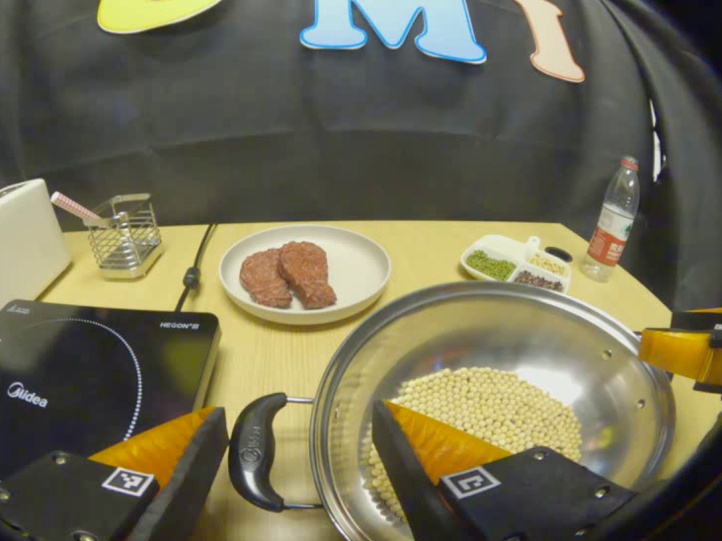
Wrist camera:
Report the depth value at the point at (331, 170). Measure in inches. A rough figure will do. 23
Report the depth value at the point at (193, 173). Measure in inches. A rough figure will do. 20
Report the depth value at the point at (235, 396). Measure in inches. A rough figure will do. 10
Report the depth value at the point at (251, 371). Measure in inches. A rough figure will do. 11
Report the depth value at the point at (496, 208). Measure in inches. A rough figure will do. 27
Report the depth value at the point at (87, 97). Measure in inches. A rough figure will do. 14
